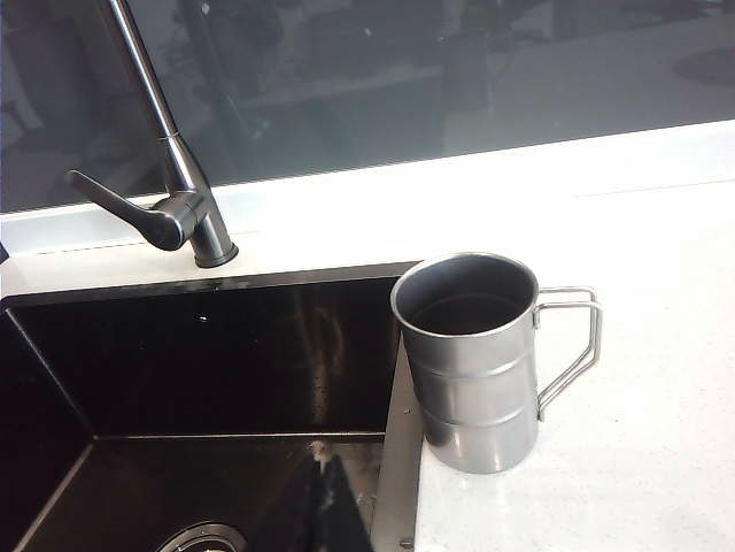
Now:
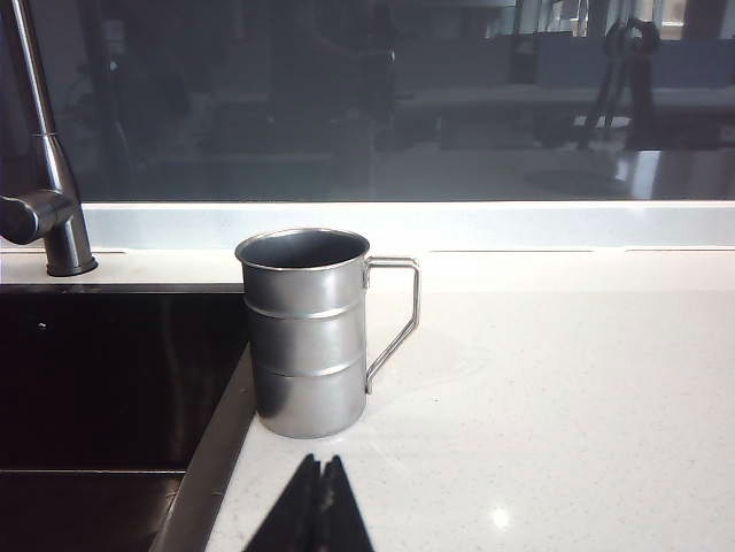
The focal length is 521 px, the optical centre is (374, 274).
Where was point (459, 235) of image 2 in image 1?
[610, 173]
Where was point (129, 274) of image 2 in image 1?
[268, 258]
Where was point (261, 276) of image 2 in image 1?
[424, 341]
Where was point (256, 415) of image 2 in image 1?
[425, 442]
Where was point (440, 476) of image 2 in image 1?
[636, 527]
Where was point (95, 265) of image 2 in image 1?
[237, 250]
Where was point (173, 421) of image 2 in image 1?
[331, 393]
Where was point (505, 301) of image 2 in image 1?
[678, 266]
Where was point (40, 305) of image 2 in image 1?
[198, 302]
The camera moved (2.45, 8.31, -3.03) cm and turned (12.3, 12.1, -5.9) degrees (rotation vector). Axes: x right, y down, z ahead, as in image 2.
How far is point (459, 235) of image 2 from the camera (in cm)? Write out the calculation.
Same point in image 1: (610, 173)
Lens distortion: small
Without the rotation = (610, 173) rotated by (-12.3, -12.1, 5.9) degrees = (488, 307)
Disparity in y = 307 − 235 = 72 px
Pixels from centre = 307 − 274 = 33 px
Depth = (focal length × move down − pixels from centre × move ahead) / disparity = (521 × 8.31 − 33 × (-3.03)) / 72 = (4329.51 − (-99.99)) / 72 = 4429.5 / 72 = 61.5 cm
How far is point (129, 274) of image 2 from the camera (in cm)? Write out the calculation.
Same point in image 1: (268, 258)
Lens distortion: small
Without the rotation = (268, 258) rotated by (-12.3, -12.1, 5.9) degrees = (140, 356)
Disparity in y = 356 − 274 = 82 px
Pixels from centre = 356 − 274 = 82 px
Depth = (focal length × move down − pixels from centre × move ahead) / disparity = (521 × 8.31 − 82 × (-3.03)) / 82 = (4329.51 − (-248.46)) / 82 = 4577.97 / 82 = 55.8 cm
